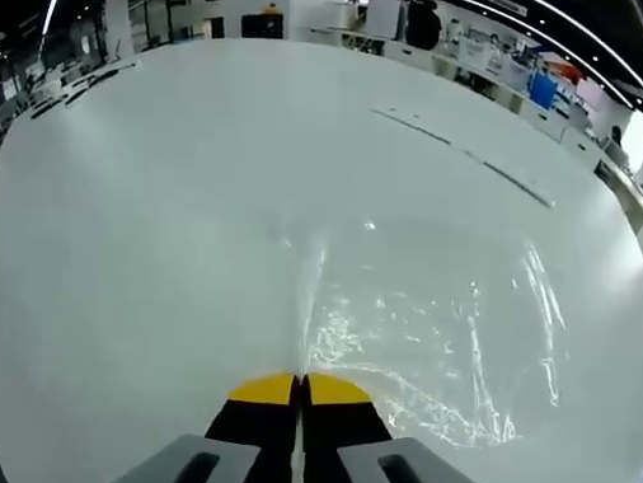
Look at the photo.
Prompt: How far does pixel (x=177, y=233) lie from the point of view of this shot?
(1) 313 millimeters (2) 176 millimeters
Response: 2

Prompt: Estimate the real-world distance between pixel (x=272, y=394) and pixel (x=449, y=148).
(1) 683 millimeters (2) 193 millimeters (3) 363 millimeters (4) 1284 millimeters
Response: 3

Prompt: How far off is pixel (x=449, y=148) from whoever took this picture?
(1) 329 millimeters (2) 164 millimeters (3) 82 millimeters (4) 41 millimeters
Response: 1

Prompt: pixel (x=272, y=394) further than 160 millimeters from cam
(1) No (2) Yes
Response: 1

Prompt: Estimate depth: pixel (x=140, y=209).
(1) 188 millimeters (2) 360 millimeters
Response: 1

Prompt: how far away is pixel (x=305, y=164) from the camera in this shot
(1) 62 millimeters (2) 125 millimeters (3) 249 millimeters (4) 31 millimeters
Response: 3

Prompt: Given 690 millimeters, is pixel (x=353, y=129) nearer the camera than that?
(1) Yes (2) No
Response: 1

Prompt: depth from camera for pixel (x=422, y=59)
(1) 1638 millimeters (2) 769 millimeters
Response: 1

